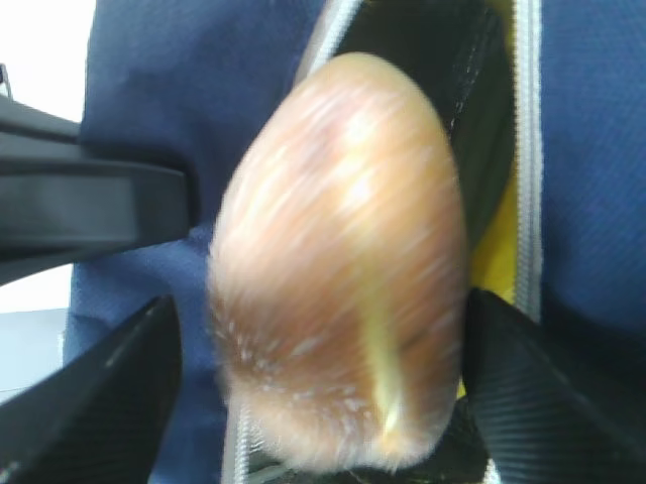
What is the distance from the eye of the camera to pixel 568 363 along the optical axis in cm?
8.6

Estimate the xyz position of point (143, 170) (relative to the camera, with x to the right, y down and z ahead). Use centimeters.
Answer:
(-4.2, -1.2, 11.5)

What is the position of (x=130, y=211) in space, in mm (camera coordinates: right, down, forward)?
(-45, -3, 114)

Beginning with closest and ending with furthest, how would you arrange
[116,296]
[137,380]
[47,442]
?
1. [47,442]
2. [137,380]
3. [116,296]

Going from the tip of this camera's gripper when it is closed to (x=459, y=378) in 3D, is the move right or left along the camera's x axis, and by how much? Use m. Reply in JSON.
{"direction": "right", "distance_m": 0.033}

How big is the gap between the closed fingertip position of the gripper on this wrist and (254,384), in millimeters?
21

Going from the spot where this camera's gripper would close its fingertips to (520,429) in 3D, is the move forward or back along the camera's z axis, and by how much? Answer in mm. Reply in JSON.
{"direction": "back", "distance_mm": 30}

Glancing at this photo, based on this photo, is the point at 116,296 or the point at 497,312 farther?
the point at 116,296

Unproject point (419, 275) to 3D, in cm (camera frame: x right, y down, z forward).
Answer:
(1.9, 1.1, 10.1)

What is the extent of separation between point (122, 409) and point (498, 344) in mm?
72

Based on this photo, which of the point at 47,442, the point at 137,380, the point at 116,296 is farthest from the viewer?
the point at 116,296

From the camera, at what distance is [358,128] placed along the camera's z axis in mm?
98

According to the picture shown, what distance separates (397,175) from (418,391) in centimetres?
4.6

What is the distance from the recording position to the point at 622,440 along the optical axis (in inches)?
2.50

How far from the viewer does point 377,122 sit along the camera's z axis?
0.098 meters

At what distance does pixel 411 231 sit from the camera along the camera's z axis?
100 millimetres

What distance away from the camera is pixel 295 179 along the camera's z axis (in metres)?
0.099

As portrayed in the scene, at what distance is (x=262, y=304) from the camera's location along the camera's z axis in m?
0.102

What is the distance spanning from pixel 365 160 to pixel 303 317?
0.034m

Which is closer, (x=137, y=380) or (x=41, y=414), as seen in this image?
(x=41, y=414)

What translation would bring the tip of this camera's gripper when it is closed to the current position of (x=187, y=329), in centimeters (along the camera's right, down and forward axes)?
(-4.1, 0.7, 3.2)

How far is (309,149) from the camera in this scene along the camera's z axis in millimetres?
99

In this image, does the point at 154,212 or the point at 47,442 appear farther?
the point at 154,212

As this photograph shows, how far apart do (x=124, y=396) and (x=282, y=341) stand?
31 millimetres

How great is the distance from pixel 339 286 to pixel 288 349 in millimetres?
18

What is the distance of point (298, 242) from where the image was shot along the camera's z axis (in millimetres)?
99
